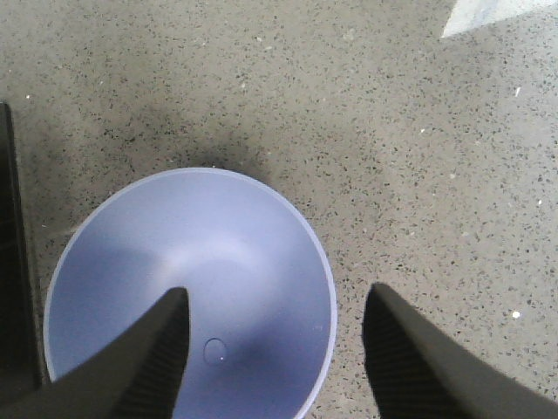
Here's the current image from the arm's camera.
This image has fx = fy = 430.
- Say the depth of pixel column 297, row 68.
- 0.333 m
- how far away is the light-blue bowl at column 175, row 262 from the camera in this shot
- 0.289 m
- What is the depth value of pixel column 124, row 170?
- 0.324 m
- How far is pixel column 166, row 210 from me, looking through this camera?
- 0.257 m
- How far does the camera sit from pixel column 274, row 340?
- 0.268 m
